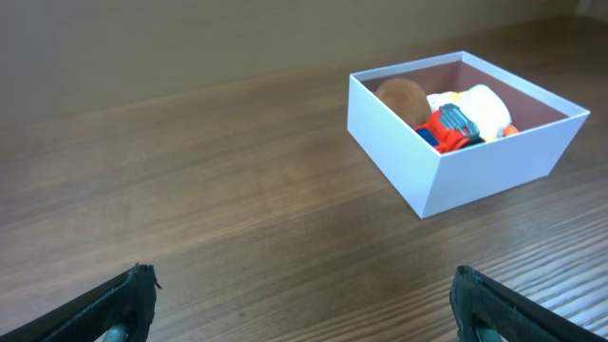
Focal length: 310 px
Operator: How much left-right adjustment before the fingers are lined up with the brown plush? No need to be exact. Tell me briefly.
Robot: Estimate: 12 centimeters to the right.
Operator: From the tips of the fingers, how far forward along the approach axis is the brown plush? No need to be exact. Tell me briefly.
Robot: Approximately 32 centimeters.
